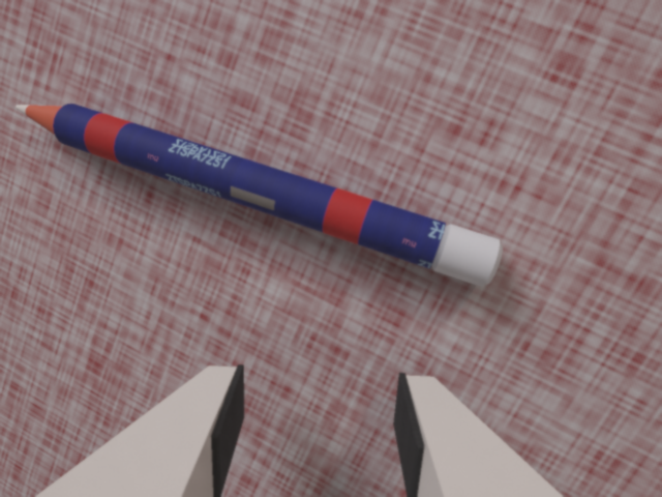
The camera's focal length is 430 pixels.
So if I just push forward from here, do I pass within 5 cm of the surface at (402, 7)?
No
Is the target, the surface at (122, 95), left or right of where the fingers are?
left
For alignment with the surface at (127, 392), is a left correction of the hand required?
Yes
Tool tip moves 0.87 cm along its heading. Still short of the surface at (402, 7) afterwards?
Yes
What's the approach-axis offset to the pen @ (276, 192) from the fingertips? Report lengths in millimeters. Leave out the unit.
8
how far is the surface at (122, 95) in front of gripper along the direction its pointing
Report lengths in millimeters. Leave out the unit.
31
